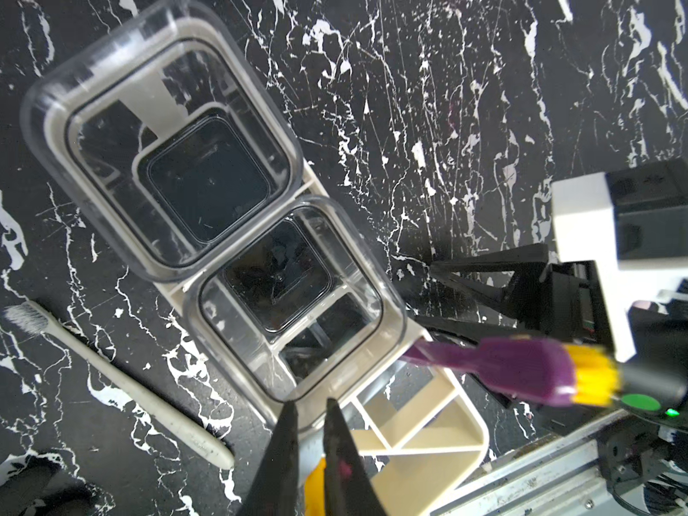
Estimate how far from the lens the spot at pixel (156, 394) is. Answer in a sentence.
The depth is 20.3 cm.
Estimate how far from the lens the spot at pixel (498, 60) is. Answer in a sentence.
The depth is 26.1 cm.
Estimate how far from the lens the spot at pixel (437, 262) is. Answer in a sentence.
The depth is 25.6 cm.
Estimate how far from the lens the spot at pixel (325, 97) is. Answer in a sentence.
The depth is 21.9 cm.
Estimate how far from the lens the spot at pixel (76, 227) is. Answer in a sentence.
The depth is 17.6 cm.
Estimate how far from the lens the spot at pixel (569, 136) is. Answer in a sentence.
The depth is 29.3 cm.
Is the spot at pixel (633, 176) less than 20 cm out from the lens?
yep
